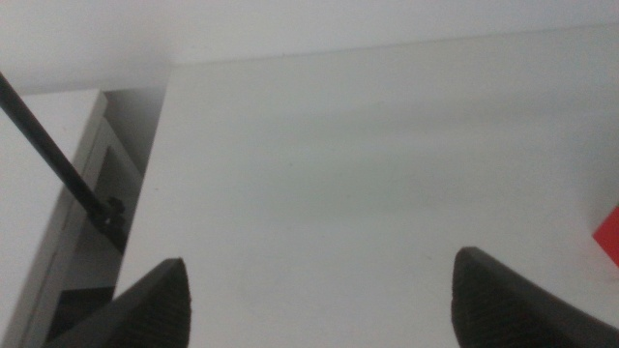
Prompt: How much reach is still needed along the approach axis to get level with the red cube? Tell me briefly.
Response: That'd be 255 millimetres.

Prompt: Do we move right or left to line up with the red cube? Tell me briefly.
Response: Pretty sure it's right.

